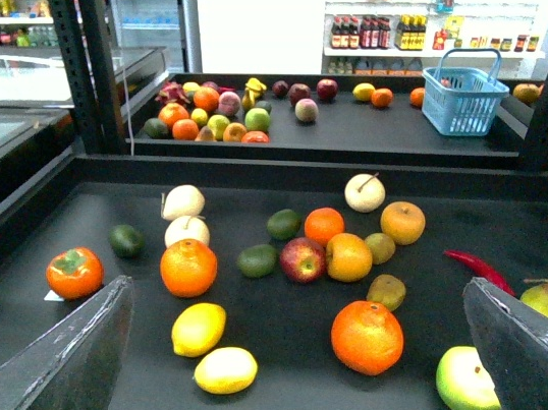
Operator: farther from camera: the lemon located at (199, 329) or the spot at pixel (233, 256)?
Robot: The spot at pixel (233, 256) is more distant.
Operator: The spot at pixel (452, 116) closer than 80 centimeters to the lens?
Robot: No
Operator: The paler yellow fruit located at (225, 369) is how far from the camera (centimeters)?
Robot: 54.9 centimeters from the camera.
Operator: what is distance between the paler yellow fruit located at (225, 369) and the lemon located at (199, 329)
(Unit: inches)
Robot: Around 3.1 inches.
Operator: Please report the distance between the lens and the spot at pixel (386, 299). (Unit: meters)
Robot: The spot at pixel (386, 299) sits about 0.668 meters away.
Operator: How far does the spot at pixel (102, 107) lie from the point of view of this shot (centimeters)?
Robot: Approximately 103.9 centimeters.
